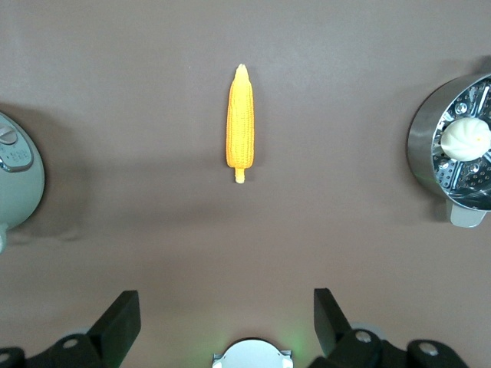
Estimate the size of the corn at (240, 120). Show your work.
Real size ≈ 20.8 cm
Endpoints: (240, 65), (240, 182)
Size in pixels = 182 − 65 = 117 px
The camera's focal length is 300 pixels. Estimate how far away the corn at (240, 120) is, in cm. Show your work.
Distance = focal length × real size ÷ size in pixels = 300 × 20.8 ÷ 117 = 53.3 cm
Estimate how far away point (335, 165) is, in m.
0.575
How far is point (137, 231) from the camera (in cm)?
60.9
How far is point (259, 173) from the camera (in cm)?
57.9
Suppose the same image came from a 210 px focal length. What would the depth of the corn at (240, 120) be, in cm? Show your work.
Distance = focal length × real size ÷ size in pixels = 210 × 20.8 ÷ 117 = 37.3 cm
